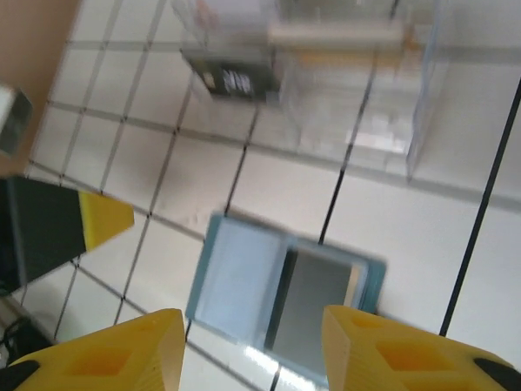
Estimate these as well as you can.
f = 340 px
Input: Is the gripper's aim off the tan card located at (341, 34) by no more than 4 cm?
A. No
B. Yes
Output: A.
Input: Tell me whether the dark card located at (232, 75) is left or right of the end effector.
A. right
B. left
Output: B.
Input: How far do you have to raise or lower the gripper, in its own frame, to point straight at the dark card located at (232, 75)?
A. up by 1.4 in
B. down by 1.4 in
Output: A.
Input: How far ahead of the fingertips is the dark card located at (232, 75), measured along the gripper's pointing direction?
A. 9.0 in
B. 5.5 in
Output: A.
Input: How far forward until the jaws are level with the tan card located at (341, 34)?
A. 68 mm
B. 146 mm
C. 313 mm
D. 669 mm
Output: B.
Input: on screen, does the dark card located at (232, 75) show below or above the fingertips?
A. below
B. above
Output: B.
